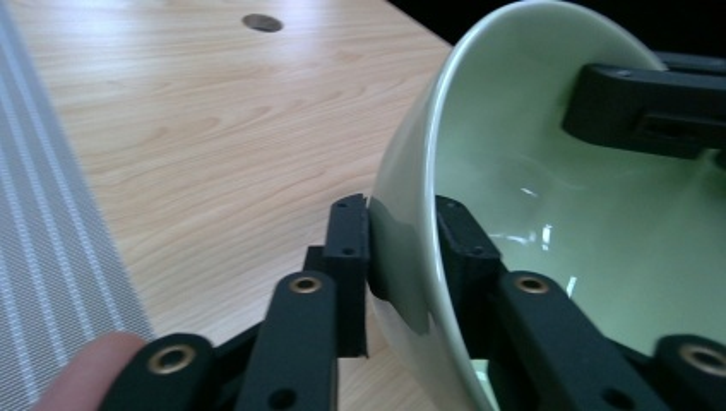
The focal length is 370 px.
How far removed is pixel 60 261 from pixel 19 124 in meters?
0.130

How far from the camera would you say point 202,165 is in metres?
0.280

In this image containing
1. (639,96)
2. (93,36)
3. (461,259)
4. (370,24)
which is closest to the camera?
(461,259)

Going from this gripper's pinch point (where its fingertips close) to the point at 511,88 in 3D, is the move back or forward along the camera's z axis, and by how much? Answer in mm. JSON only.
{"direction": "forward", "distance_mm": 37}

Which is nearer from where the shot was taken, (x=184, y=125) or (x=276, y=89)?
(x=184, y=125)

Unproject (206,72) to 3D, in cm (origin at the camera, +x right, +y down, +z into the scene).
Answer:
(-15.3, -12.9, 36.0)

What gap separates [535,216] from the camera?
181mm

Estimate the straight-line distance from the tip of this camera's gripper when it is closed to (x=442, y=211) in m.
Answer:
0.023

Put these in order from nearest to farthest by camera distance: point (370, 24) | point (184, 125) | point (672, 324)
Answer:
point (672, 324)
point (184, 125)
point (370, 24)

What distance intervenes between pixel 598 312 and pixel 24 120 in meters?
0.383

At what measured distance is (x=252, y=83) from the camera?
36.7 centimetres

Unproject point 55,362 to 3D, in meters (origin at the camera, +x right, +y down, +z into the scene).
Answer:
(-0.146, 0.074, 0.175)

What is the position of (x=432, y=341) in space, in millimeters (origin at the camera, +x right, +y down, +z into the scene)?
(14, 27, 75)

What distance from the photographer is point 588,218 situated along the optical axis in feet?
0.587

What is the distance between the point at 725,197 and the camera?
0.482 feet

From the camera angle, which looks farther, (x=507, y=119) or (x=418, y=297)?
(x=507, y=119)

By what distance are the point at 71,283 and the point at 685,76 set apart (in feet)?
0.911

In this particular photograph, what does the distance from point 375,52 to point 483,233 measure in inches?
17.53

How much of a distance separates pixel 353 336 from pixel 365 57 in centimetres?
43.9

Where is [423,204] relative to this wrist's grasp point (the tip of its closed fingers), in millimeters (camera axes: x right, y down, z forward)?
(3, -8, -38)

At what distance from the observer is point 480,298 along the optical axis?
79mm

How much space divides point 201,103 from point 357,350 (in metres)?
0.310

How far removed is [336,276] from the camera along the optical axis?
0.255 ft

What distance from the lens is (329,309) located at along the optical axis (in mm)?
65

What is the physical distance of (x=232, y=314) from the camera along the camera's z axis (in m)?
0.211

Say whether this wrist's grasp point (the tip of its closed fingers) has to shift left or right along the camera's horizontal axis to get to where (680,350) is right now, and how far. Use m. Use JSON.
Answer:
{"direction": "right", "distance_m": 0.040}

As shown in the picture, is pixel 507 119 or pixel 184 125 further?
pixel 184 125
